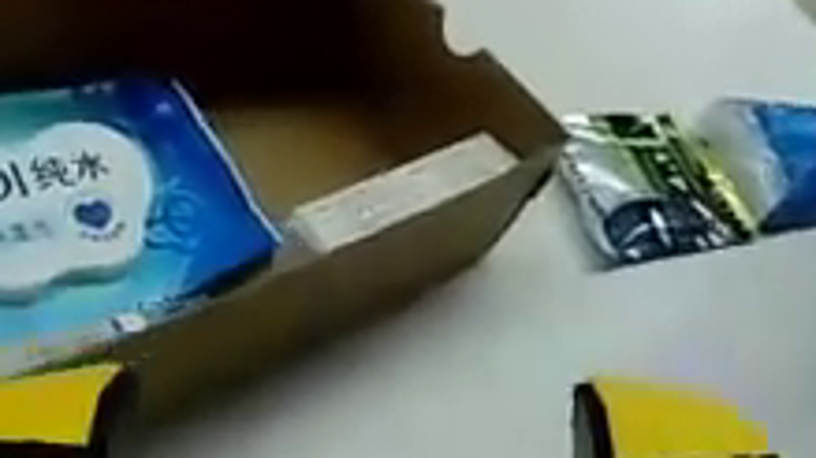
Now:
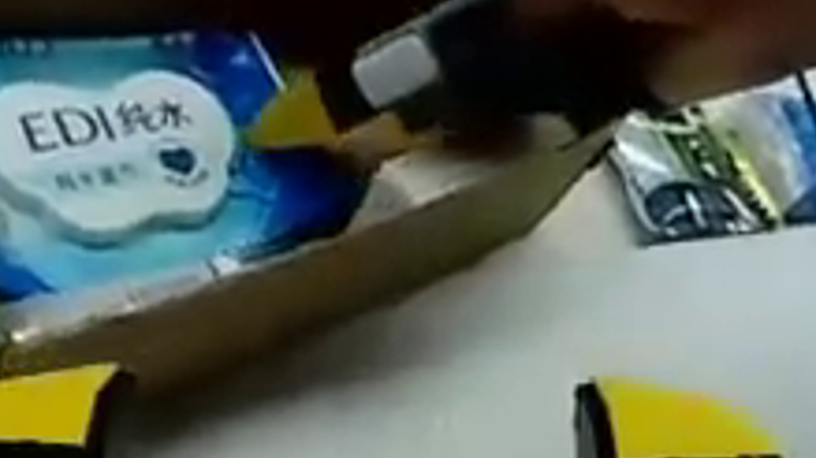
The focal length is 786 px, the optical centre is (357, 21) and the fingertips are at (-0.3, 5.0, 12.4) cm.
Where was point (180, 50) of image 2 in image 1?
[101, 99]
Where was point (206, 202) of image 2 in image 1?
[122, 255]
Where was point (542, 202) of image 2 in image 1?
[485, 234]
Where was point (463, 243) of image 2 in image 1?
[399, 281]
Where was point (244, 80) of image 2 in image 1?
[166, 127]
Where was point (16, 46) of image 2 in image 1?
out of view
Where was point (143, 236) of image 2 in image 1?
[55, 292]
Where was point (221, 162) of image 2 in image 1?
[138, 213]
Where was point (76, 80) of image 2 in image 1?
out of view
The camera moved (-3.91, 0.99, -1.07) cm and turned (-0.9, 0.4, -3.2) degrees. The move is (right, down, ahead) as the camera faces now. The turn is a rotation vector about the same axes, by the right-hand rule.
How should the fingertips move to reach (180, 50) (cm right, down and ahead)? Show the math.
Match in image 1: (101, 99)
Lens distortion: too large to triangulate
Depth ≈ 34.5 cm
Right of the camera = (x - centre x) × depth / focal length = (180 - 357) × 34.5 / 786 = -7.8 cm
Down from the camera = (y - centre y) × depth / focal length = (50 - 21) × 34.5 / 786 = 1.3 cm
From the fingertips = (right, down, depth) - fingertips = (-7.8, 1.3, 34.5) - (-0.3, 5.0, 12.4) = (-7.5, -3.7, 22.1) cm
If I closed now, would that point be between the fingertips? no
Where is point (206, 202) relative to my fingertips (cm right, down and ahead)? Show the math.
Match in image 1: (122, 255)
Lens distortion: too large to triangulate
Depth ≈ 29.0 cm
Right of the camera ≈ -5.7 cm
Down from the camera ≈ 6.9 cm
From the fingertips = (right, down, depth) - fingertips = (-5.7, 6.9, 29.0) - (-0.3, 5.0, 12.4) = (-5.4, 1.9, 16.6) cm
If I closed now, would that point be between the fingertips? no
